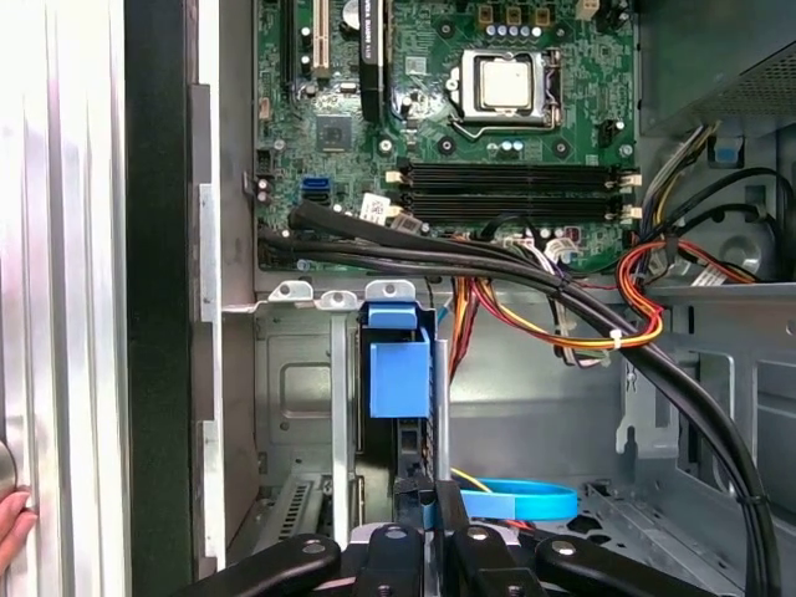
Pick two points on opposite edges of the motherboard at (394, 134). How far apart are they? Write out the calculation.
Real span ≈ 24.5 cm
Opposite edges: (256, 134), (633, 134)
Span in pixels = 633 - 256 = 377 px
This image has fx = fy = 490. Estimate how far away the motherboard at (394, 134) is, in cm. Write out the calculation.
Distance = focal length × real span / span in pixels = 490 × 24.5 / 377 = 31.8 cm
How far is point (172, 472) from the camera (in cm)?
15.1
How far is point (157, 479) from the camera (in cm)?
15.1
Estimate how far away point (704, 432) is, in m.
0.217
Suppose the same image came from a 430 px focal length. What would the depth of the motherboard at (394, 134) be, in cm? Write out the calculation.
Distance = focal length × real span / span in pixels = 430 × 24.5 / 377 = 27.9 cm
